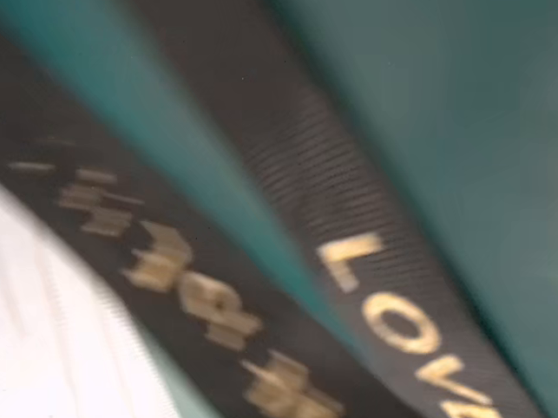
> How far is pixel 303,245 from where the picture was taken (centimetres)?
9.3 cm.
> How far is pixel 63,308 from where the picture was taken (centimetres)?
20.6 cm.
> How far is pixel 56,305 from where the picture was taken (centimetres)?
20.3 cm.
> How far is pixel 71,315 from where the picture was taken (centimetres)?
20.9 cm.
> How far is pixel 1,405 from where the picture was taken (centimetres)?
20.4 cm.
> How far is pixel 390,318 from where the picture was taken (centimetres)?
9.0 cm.
